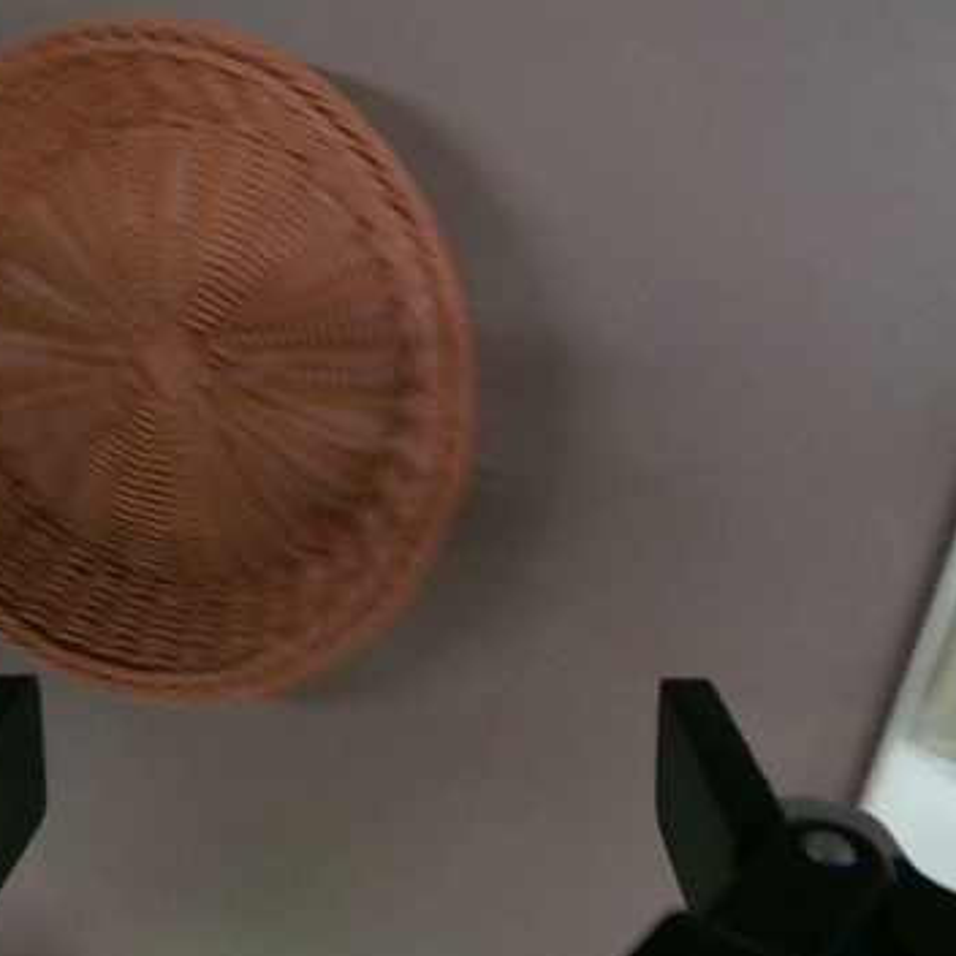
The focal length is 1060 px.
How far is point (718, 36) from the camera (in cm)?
41.9
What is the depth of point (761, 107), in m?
0.419
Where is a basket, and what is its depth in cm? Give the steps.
Position in the image: (153, 351)
Edges: (164, 20), (164, 696)
Apparent size = 696 - 20 = 676 px
Real size ≈ 28.7 cm
Distance from the camera = focal length × real size / apparent size = 1060 × 28.7 / 676 = 45.0 cm
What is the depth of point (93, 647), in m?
0.475
